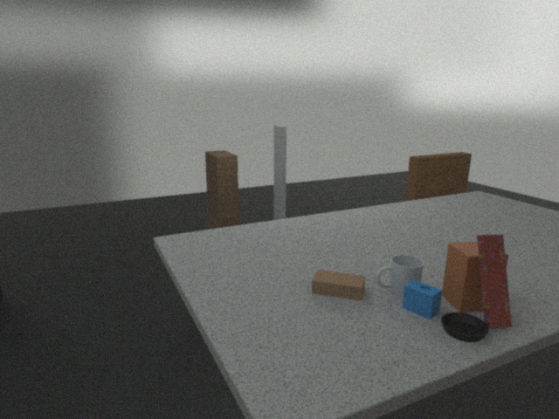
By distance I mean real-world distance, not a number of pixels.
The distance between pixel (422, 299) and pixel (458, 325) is 3.3in.
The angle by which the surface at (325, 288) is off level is 90°.
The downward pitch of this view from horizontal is 17°.
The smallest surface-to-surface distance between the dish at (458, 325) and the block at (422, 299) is 0.9in.
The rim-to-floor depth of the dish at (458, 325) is 0.6in.
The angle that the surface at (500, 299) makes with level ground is 67°.
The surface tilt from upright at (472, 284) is 0°.
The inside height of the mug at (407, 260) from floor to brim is 2.8in.
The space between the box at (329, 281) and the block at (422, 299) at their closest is 3.5in.
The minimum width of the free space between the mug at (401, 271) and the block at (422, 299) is 0.6in.
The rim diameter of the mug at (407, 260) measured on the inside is 2.8in.
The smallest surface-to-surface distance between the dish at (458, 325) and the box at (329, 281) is 6.8in.
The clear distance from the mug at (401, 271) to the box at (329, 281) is 1.0in.
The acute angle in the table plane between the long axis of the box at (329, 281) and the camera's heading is 73°.
